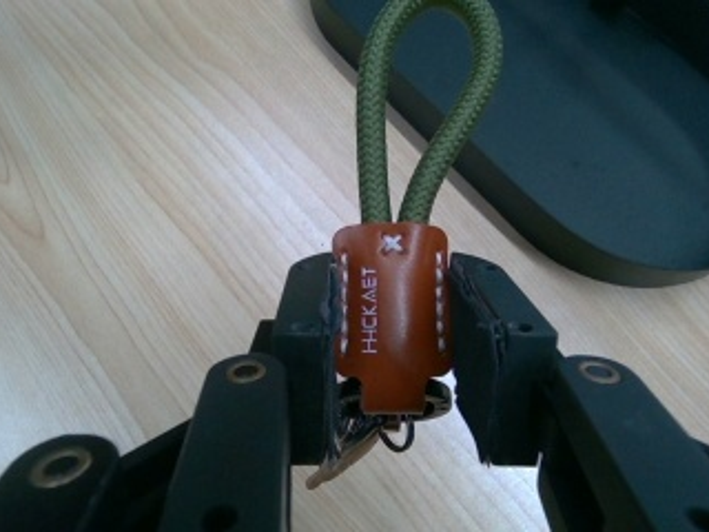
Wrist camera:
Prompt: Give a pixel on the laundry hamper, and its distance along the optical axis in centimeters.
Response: not found

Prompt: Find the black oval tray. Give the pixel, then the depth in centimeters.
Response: column 659, row 167, 25 centimeters

